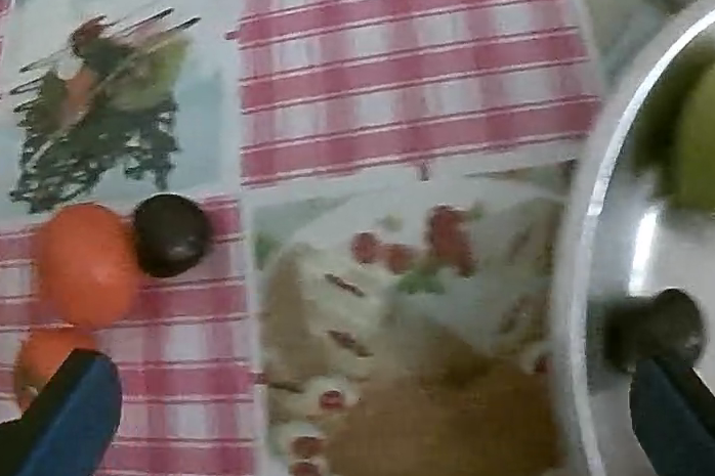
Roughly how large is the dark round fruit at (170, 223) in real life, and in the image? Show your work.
Physical size: about 2.6 cm
Edges: (167, 194), (178, 275)
Size in pixels = sqrt((178 - 167)^2 + (275 - 194)^2) = 82 px
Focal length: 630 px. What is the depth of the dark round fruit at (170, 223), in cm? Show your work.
Distance = focal length * physical size / size in pixels = 630 * 2.6 / 82 = 20.0 cm
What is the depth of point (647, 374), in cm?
10.1
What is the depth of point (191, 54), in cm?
23.2
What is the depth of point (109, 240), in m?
0.183
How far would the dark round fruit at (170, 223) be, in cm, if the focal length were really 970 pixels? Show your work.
Distance = focal length * physical size / size in pixels = 970 * 2.6 / 82 = 30.8 cm
